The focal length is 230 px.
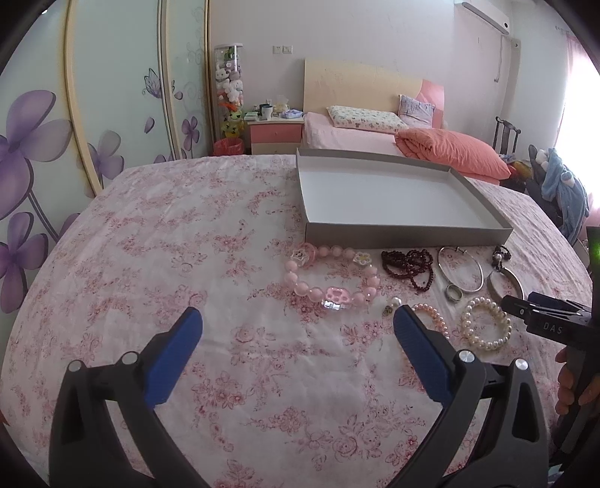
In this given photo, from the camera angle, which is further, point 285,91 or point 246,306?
point 285,91

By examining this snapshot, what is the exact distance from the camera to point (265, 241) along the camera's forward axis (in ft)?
0.80

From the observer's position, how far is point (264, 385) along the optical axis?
0.14 meters

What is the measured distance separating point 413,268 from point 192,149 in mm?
1799

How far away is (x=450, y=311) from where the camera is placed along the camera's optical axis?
0.599 ft

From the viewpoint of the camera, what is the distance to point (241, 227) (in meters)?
0.26

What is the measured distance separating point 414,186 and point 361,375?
1.078 feet

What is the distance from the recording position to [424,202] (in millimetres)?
322

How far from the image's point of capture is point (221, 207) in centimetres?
29.0

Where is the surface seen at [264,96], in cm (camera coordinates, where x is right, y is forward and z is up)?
(-31.9, 179.8, 137.3)

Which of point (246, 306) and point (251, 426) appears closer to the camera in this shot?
point (251, 426)

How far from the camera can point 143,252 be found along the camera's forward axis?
222mm

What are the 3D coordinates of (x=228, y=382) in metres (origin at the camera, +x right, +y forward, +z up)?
(-0.050, 0.137, -0.097)

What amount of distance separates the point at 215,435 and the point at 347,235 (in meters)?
0.21

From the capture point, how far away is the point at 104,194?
327 mm

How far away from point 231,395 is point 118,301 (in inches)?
5.78

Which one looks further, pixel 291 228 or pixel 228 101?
pixel 228 101

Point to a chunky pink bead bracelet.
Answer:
(330, 278)
